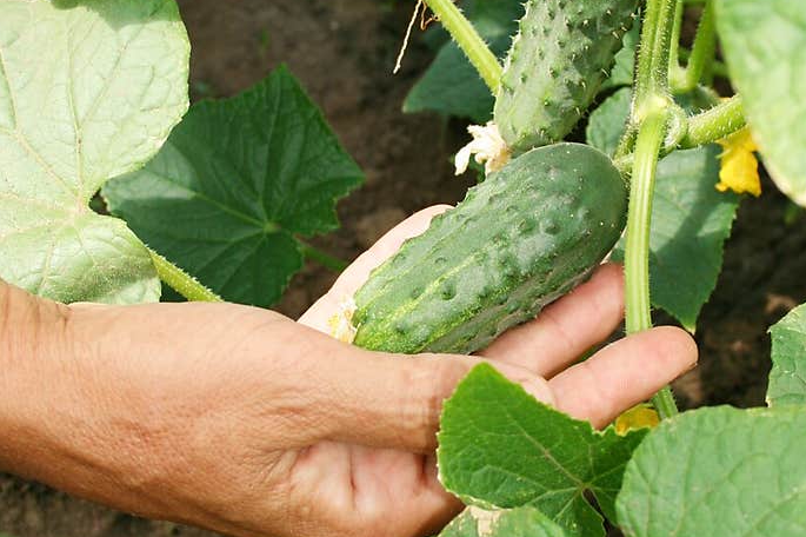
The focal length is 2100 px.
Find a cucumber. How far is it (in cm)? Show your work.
Location: (498, 256)
Opposite edges: (360, 344), (618, 174)
Size in the image = √((618 - 360)² + (344 - 174)²) = 309 px
Real size ≈ 8.8 cm
Depth = focal length × real size / size in the image = 2100 × 8.8 / 309 = 59.8 cm
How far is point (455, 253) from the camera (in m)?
0.601
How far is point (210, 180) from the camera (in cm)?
78.1
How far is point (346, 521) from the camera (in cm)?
59.1
